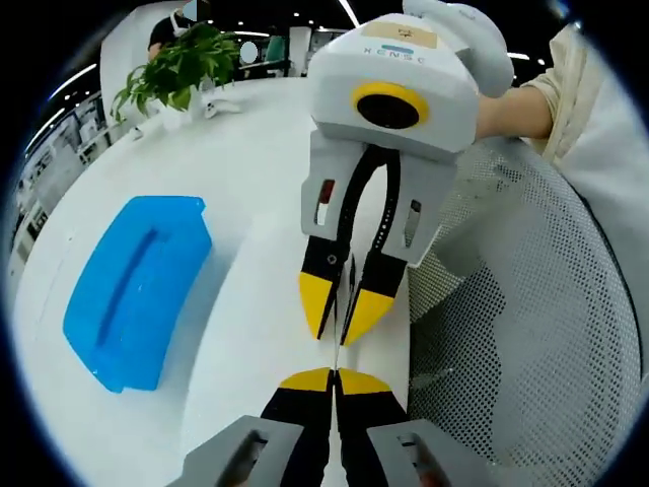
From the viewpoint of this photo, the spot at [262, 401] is 0.121 meters away.
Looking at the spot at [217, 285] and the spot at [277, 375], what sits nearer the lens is the spot at [277, 375].
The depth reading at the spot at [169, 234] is 0.186 meters.
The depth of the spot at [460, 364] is 0.143 meters.
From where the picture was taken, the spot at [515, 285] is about 0.133 meters away.
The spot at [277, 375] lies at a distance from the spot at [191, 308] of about 0.094 meters.
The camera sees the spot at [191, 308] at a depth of 0.150 meters.
